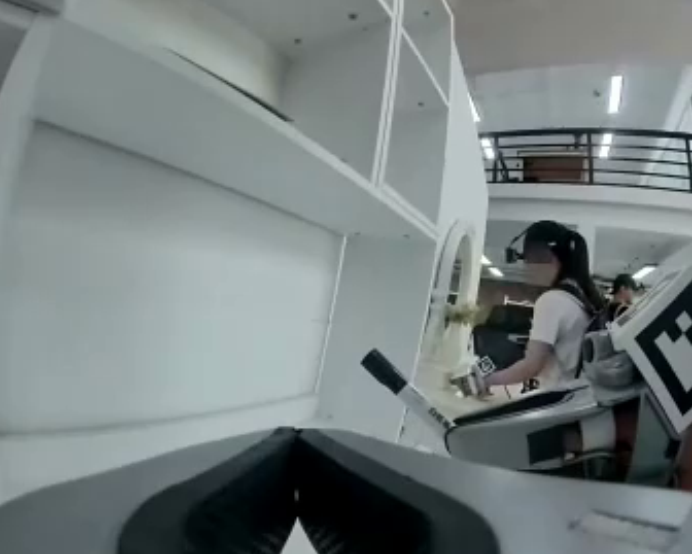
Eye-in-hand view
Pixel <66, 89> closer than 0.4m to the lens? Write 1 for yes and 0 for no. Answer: 1
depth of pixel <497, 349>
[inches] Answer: 95.2in.
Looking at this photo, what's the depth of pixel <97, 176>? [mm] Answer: Depth: 331mm.
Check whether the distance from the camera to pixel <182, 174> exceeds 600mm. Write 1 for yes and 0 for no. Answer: 0
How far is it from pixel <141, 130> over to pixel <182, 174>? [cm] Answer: Close to 14.9cm.
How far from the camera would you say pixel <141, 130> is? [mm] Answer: Pixel <141, 130> sits about 292mm away.
